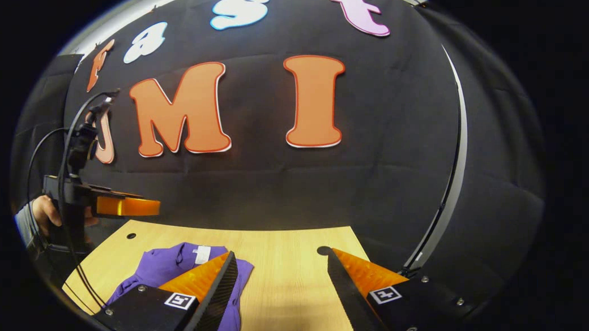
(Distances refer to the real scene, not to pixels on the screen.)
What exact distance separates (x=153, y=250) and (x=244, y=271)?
360 millimetres

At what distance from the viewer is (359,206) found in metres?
0.636

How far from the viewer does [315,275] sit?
421mm

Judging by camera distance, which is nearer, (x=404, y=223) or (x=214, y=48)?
(x=214, y=48)

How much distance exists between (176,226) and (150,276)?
36.6 cm

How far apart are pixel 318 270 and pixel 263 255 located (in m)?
0.186

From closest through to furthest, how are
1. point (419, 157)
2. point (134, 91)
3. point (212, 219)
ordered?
point (134, 91) → point (419, 157) → point (212, 219)

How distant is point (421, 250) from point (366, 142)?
2.287 feet

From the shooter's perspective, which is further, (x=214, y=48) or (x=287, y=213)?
(x=287, y=213)

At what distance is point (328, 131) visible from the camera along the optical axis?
0.506 m

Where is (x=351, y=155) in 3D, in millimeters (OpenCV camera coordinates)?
(177, -38, 544)

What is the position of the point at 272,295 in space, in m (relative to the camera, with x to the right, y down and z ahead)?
(-0.045, 0.367, 0.345)

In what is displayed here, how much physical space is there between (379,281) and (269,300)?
396 millimetres

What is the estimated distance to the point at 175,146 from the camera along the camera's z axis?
467mm

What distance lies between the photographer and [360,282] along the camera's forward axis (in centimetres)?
8.4

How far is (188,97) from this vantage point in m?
0.412

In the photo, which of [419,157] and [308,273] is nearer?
[308,273]

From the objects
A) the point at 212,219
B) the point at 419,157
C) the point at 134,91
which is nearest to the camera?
the point at 134,91

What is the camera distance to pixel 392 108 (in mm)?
489

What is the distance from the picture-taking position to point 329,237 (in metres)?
0.618

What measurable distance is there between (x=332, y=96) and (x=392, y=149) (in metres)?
0.276

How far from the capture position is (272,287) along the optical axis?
1.232 ft

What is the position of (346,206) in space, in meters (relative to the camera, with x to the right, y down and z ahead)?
(0.193, 0.168, 0.633)
